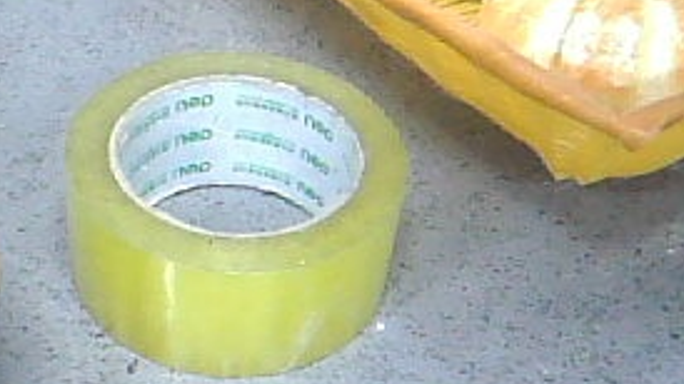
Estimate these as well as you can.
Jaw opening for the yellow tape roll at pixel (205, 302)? Roughly 10.1 cm.
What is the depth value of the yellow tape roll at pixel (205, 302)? Roughly 36.7 cm.
